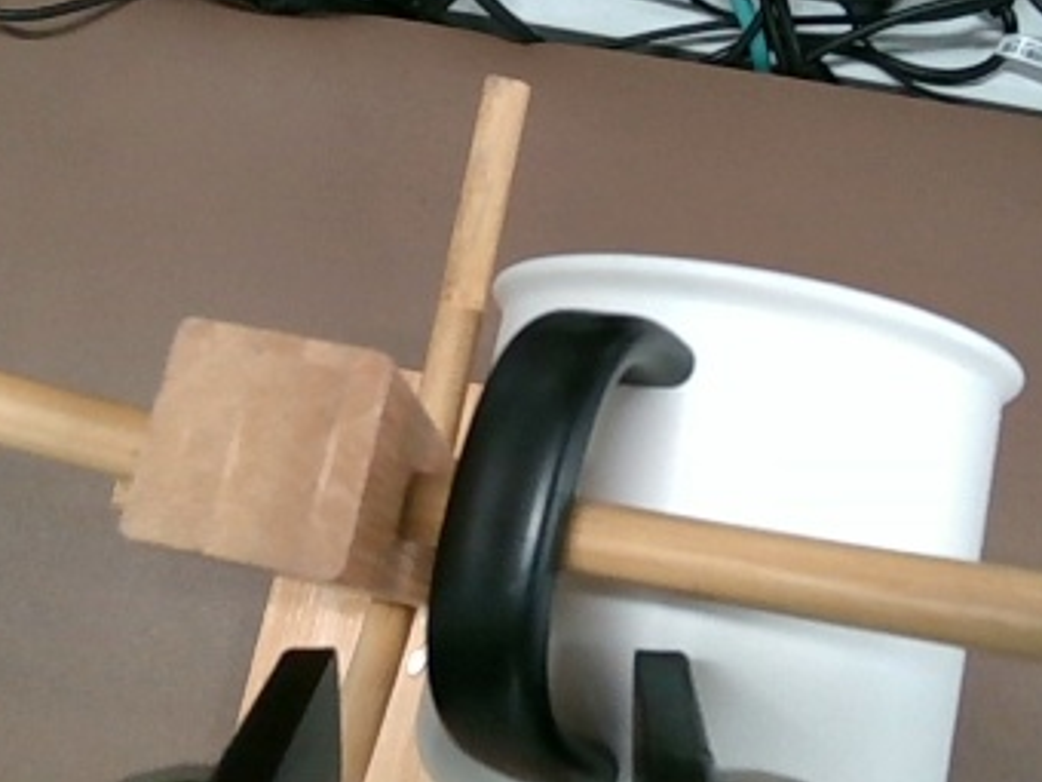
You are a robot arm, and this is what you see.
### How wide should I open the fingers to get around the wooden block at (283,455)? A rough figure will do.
3 cm

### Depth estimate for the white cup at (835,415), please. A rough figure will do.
17 cm

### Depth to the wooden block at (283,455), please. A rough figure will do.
13 cm

